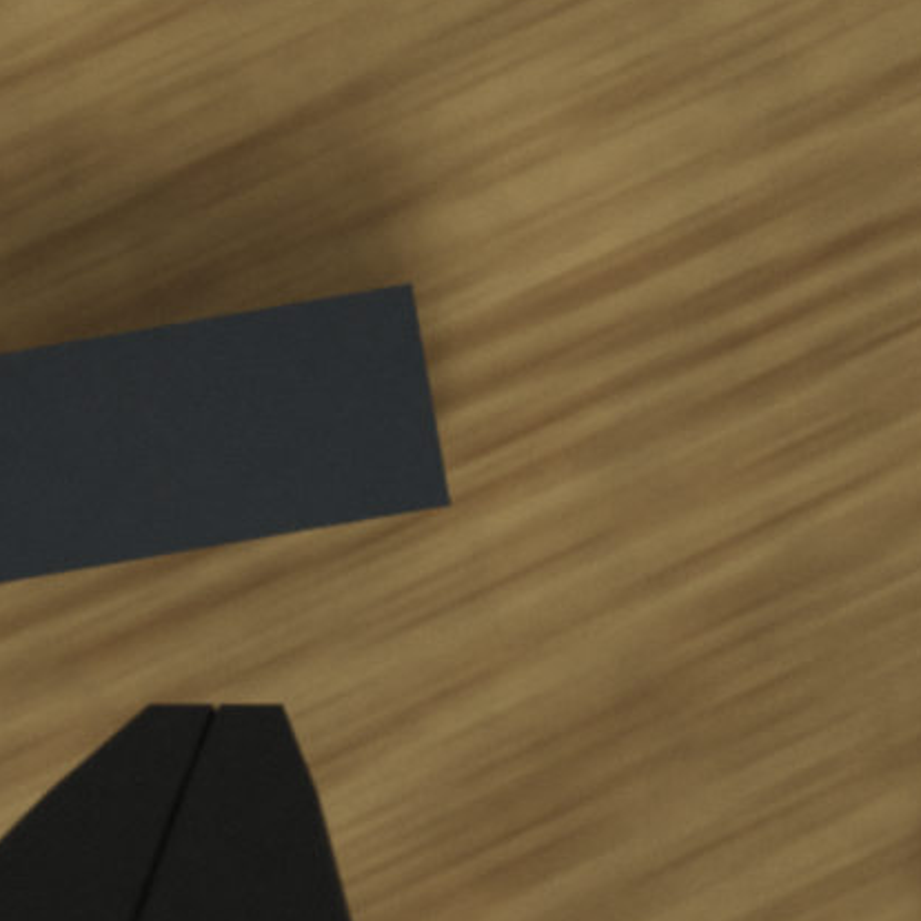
- What horizontal-and-vertical displacement aligns the gripper with the block?
- Move the gripper 1.1 inches left and 0.1 inches up.
- fingertips to the spot at pixel (853, 258), full move in tool frame pls
- That's 5.0 inches right, 1.0 inches up and 5.3 inches forward.
- Say how far the tool tip is from the spot at pixel (52, 731).
- Approximately 5.0 inches.
- how far ahead along the gripper direction is the block
- The block: 3.1 inches.
- tcp to the spot at pixel (848, 691) along the approach axis, how far
- About 3.6 inches, forward only.
- The spot at pixel (848, 691), relative to the gripper: left side or right side?
- Right, as far as I can tell.
